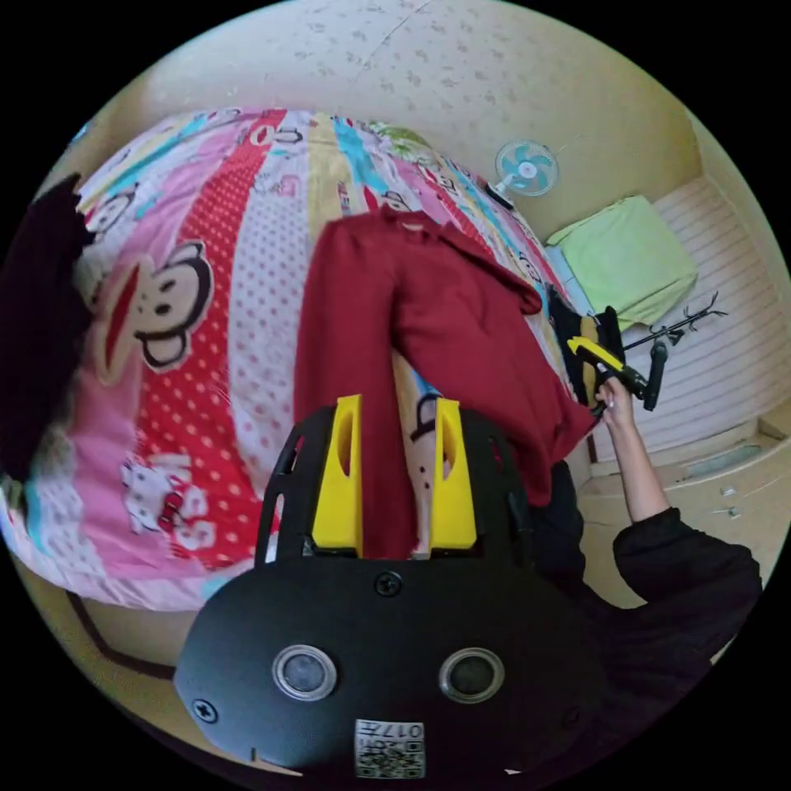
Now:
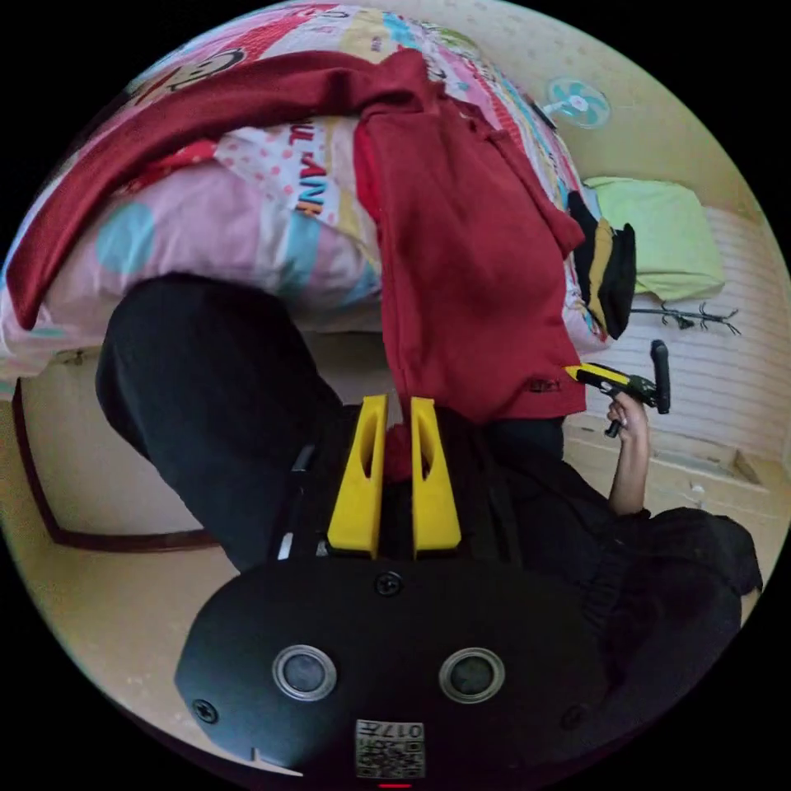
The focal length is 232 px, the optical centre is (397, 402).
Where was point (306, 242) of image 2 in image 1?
hidden
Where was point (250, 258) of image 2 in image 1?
hidden
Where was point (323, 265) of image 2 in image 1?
hidden
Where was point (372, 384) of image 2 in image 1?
hidden
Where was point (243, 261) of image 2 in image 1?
hidden
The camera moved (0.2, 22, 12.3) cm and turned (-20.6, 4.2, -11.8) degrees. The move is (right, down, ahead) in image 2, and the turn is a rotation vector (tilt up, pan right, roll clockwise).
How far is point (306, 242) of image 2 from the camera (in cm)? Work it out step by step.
In image 1: hidden, so can't triangulate
Depth by eye ~ 15.6 cm
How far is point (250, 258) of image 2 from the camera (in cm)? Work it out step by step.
In image 1: hidden, so can't triangulate
Depth by eye ~ 14.3 cm
